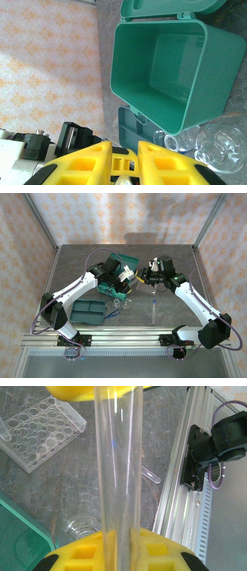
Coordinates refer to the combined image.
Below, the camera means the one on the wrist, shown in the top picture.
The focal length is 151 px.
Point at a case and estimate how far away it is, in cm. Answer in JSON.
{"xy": [173, 69], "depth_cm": 35.5}
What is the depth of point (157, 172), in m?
0.058
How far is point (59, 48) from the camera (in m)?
0.697
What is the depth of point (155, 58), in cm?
40.3
